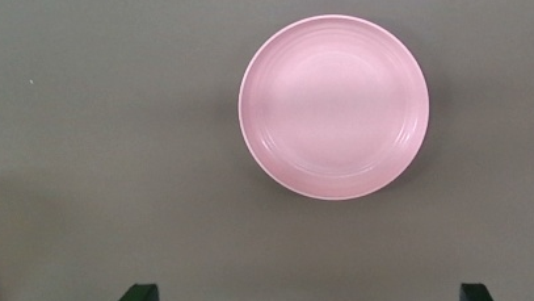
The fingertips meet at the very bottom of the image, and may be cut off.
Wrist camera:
[request] How much should the hand move up or down, in its own frame, to line up with the pink plate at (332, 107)? No need to be exact.
[reply] 2 cm up
